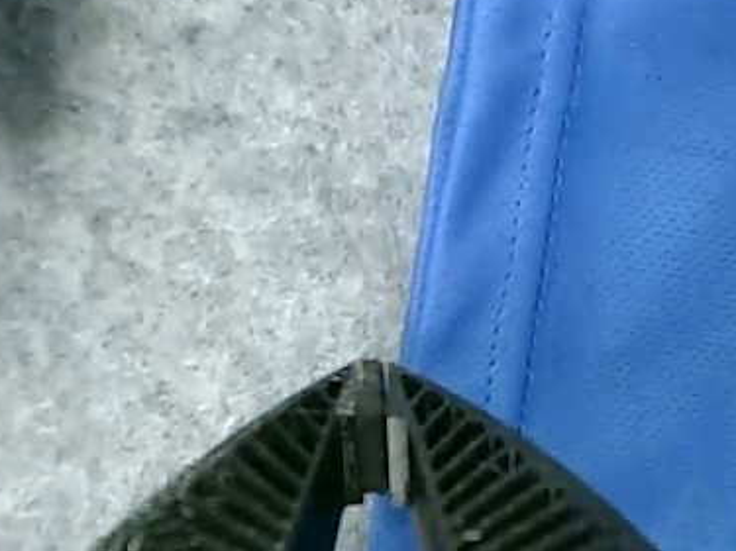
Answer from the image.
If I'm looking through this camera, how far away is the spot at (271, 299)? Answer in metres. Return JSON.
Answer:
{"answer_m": 0.147}
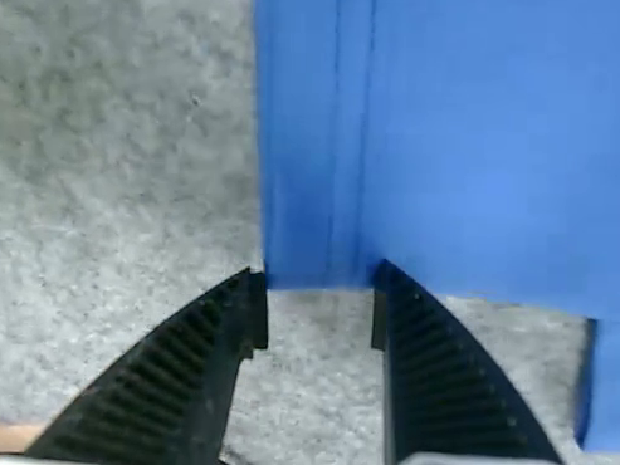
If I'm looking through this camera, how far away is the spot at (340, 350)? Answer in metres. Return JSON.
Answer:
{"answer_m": 0.143}
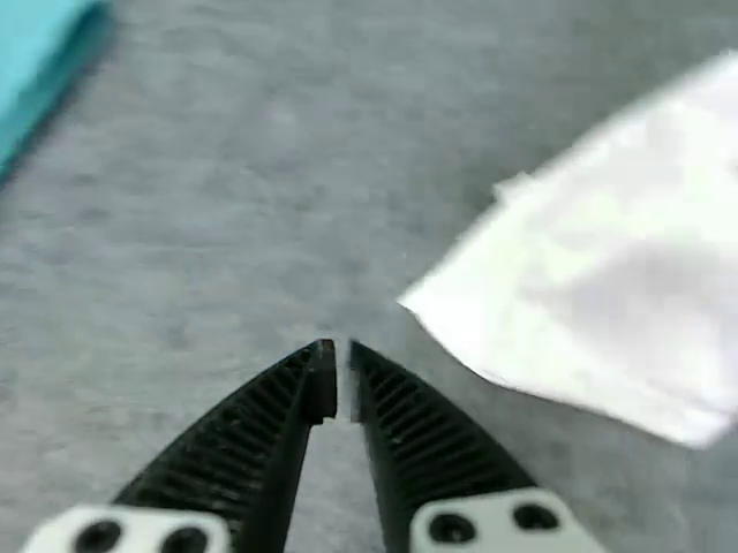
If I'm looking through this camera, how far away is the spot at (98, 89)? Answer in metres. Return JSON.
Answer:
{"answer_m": 0.200}
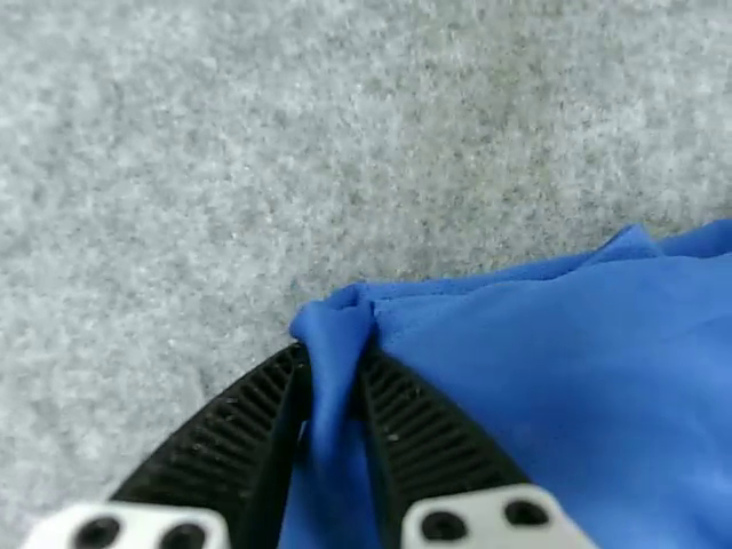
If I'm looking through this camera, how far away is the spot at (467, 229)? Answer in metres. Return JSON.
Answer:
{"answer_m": 0.129}
